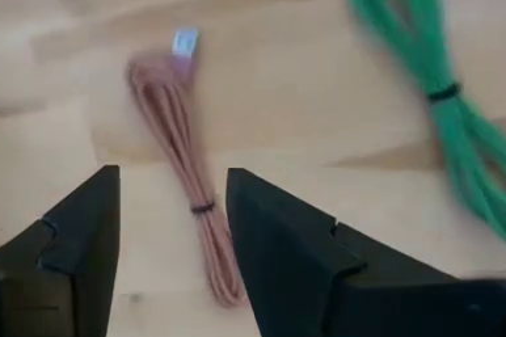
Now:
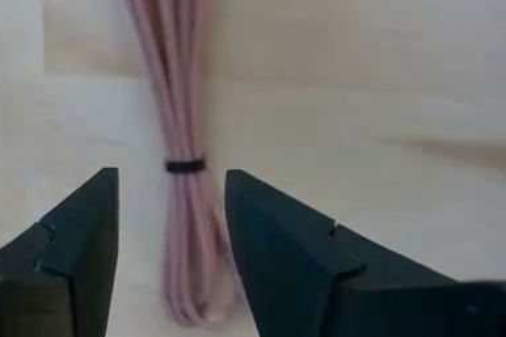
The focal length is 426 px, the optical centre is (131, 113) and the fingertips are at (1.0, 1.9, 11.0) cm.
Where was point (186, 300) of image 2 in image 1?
[225, 291]
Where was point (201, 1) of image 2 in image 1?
[189, 111]
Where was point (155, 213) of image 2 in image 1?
[191, 242]
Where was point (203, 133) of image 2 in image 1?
[209, 187]
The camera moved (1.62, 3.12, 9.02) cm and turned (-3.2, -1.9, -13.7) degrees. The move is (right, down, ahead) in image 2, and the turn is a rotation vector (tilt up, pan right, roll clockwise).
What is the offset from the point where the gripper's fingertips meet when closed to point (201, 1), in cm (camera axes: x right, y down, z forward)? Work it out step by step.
Match in image 1: (189, 111)
Lens distortion: small
Corrected for the turn = (189, 111) rotated by (3.2, 1.9, 13.7) degrees = (205, 103)
Parallax in y = 103 - 1 = 102 px
Pixels from centre = 103 - 113 = -10 px
Depth = (focal length × move down - pixels from centre × move ahead) / parallax = (426 × 3.12 - (-10) × 9.02) / 102 = (1329.12 - (-90.2)) / 102 = 1419.32 / 102 = 13.9 cm
Right of the camera = (x - centre x) × depth / focal length = (201 - 131) × 13.9 / 426 = 2.3 cm
Down from the camera = (y - centre y) × depth / focal length = (1 - 113) × 13.9 / 426 = -3.7 cm
From the fingertips = (right, down, depth) - fingertips = (2.3, -3.7, 13.9) - (1.0, 1.9, 11.0) = (1.3, -5.6, 2.9) cm
Between the fingers? no
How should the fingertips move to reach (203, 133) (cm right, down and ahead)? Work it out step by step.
Match in image 1: (209, 187)
Lens distortion: small
Corrected for the turn = (209, 187) rotated by (3.2, 1.9, 13.7) degrees = (206, 181)
Parallax in y = 181 - 133 = 48 px
Pixels from centre = 181 - 113 = 68 px
Depth = (focal length × move down - pixels from centre × move ahead) / parallax = (426 × 3.12 - 68 × 9.02) / 48 = (1329.12 - 613.36) / 48 = 715.76 / 48 = 14.9 cm
Right of the camera = (x - centre x) × depth / focal length = (203 - 131) × 14.9 / 426 = 2.5 cm
Down from the camera = (y - centre y) × depth / focal length = (133 - 113) × 14.9 / 426 = 0.7 cm
From the fingertips = (right, down, depth) - fingertips = (2.5, 0.7, 14.9) - (1.0, 1.9, 11.0) = (1.5, -1.2, 3.9) cm
Between the fingers? no
